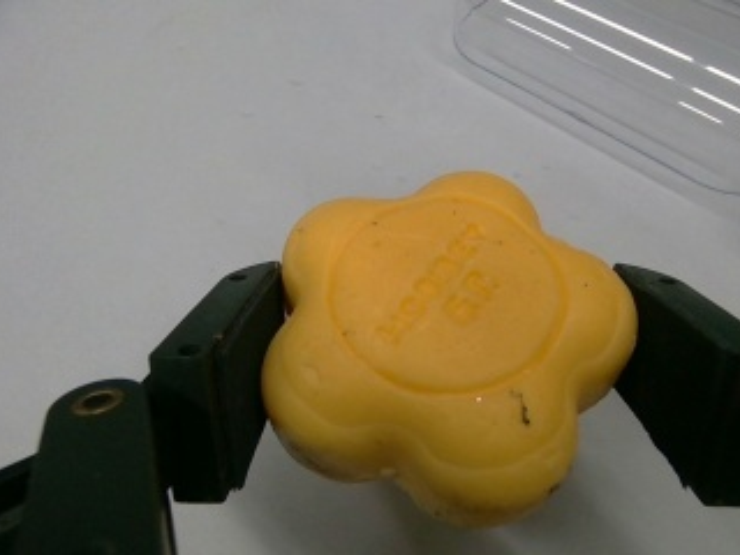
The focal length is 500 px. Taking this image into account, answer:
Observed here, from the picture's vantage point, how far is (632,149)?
0.161 meters

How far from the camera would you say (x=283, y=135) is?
0.579 feet

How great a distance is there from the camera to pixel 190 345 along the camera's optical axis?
71mm

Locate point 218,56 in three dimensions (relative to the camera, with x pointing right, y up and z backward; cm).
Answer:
(-5.9, 8.6, -20.0)

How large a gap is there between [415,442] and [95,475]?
0.037 meters

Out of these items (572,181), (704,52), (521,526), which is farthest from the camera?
(704,52)

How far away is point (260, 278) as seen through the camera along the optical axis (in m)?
0.089

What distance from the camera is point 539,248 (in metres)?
0.078

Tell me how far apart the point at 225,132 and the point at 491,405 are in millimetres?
148

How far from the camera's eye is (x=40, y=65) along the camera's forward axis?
8.08 inches

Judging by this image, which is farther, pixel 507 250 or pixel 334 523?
pixel 334 523

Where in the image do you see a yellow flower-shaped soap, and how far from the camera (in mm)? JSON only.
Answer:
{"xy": [449, 336], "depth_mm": 71}

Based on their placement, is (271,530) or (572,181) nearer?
(271,530)

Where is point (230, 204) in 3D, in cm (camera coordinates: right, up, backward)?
(-4.5, 2.3, -16.4)

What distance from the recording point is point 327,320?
2.95 inches

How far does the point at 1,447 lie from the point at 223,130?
114 millimetres

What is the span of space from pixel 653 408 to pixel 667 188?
10.0 cm

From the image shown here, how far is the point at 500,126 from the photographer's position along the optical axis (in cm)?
17.0
